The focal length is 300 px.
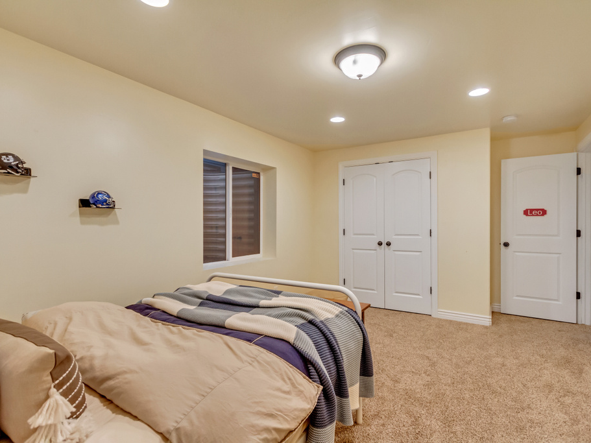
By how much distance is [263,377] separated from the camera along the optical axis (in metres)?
1.08

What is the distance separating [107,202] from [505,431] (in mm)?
2858

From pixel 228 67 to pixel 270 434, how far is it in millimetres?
2149

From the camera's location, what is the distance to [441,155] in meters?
3.66

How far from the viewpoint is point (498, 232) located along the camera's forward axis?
382 centimetres

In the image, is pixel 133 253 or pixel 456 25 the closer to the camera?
pixel 456 25

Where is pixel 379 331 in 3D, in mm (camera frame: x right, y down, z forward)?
(921, 1191, 3239)

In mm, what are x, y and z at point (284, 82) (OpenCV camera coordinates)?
(-80, -1071, 2337)

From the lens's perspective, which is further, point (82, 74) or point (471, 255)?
point (471, 255)

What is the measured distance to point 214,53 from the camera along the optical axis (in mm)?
1971

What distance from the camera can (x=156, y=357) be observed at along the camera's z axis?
113 centimetres

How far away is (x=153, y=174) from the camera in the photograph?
252 cm

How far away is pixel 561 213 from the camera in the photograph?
338cm

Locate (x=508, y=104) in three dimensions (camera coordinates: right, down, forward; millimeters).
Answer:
(1948, -1067, 2667)

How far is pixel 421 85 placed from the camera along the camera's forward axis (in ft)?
7.59

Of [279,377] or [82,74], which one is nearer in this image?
[279,377]

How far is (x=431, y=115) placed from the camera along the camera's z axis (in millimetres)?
2972

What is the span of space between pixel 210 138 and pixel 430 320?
3.22 metres

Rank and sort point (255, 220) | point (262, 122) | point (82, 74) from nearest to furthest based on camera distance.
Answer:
point (82, 74), point (262, 122), point (255, 220)

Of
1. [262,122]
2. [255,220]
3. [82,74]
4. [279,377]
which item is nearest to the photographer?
[279,377]

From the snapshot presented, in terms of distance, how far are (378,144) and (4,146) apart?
3.69 m

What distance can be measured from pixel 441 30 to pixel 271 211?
105 inches

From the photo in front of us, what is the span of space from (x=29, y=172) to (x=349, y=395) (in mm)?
2166
